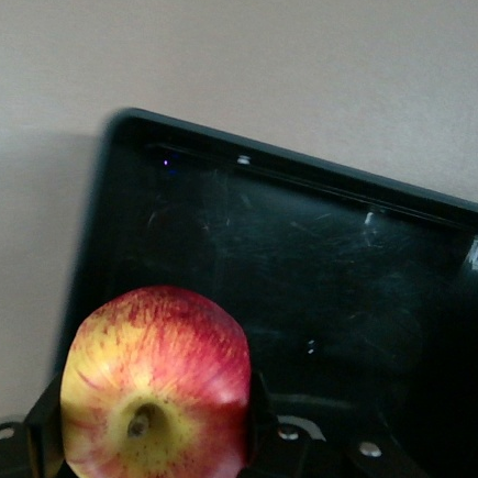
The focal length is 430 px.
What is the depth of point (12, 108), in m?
0.273
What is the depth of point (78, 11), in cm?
26.1
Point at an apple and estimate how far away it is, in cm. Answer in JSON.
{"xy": [157, 397], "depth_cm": 13.1}
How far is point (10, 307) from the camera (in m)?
0.300
